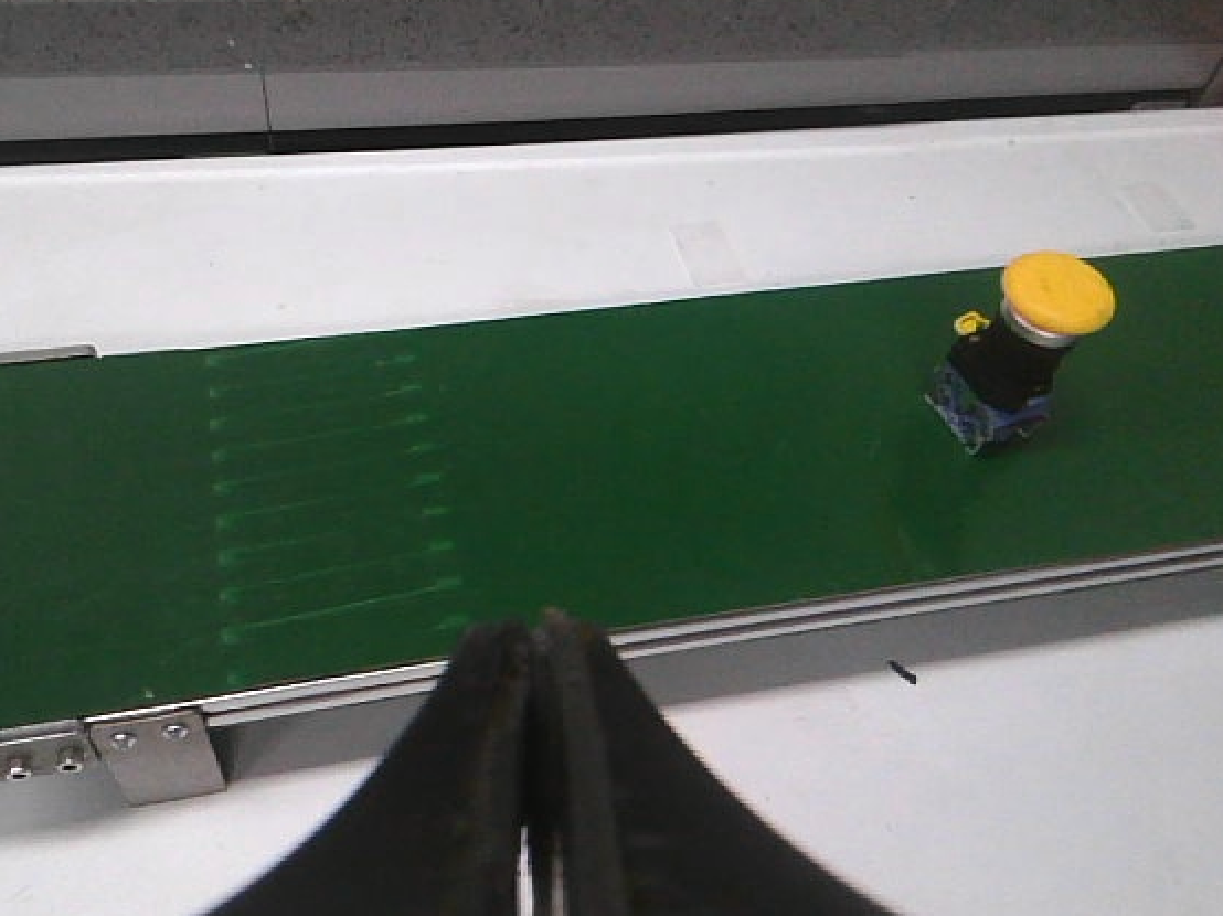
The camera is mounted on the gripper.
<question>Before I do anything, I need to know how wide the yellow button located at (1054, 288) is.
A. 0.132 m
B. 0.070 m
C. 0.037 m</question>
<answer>C</answer>
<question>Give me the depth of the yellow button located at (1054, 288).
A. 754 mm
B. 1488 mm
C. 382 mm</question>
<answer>C</answer>
